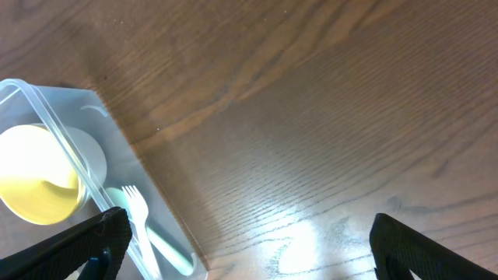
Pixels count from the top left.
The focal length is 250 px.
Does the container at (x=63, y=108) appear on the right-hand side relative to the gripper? No.
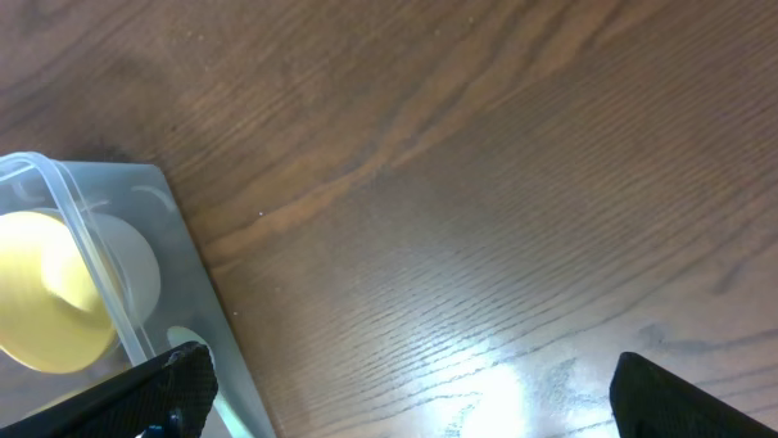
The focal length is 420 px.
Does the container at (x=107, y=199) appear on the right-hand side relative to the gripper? No.
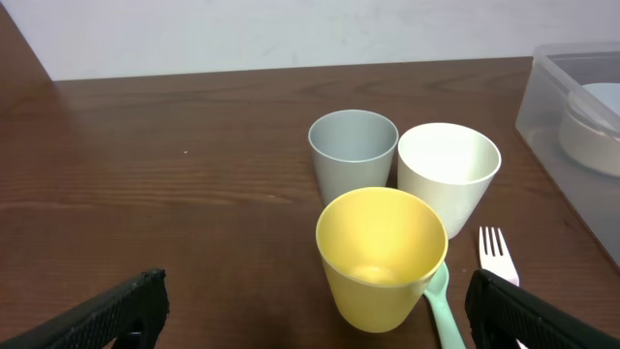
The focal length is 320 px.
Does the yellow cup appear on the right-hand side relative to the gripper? Yes.
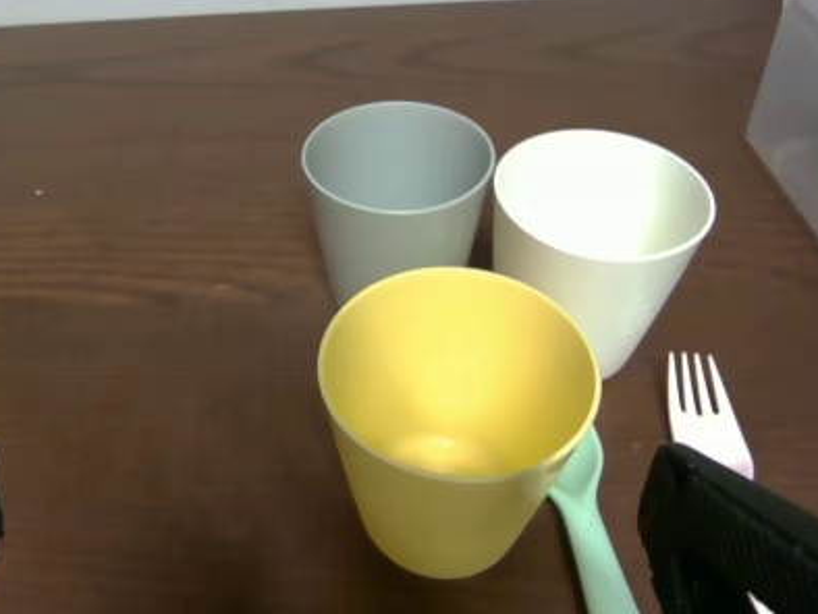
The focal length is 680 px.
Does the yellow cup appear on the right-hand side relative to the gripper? Yes.
